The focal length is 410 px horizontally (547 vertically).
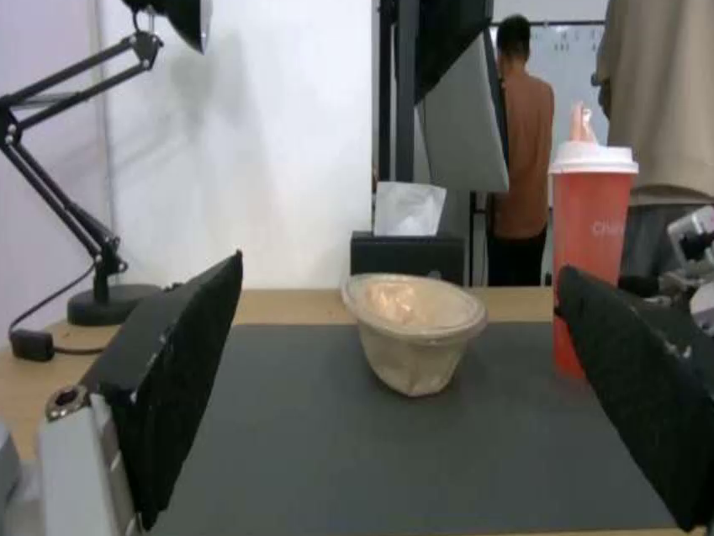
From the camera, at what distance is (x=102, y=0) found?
797 millimetres

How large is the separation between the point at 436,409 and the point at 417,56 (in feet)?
2.564

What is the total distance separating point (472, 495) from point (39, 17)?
3.153ft

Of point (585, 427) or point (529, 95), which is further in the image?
point (529, 95)

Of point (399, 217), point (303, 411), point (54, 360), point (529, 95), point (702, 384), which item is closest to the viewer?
point (702, 384)

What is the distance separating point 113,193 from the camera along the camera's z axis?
0.833 meters

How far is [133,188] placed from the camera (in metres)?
0.834

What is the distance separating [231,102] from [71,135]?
0.307 metres

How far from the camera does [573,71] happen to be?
8.419 ft

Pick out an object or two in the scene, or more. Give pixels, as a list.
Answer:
- bowl (414, 328)

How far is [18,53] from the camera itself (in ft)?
2.554

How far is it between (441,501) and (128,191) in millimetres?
800

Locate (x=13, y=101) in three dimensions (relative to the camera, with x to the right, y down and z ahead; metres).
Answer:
(-0.523, -0.190, 0.627)

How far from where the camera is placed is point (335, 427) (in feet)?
1.203

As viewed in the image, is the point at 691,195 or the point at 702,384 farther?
the point at 691,195

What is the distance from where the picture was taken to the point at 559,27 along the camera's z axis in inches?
100.25

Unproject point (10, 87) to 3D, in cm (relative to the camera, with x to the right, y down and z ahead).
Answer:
(-65.7, -25.6, 78.2)

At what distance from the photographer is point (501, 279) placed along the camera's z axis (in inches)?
87.16
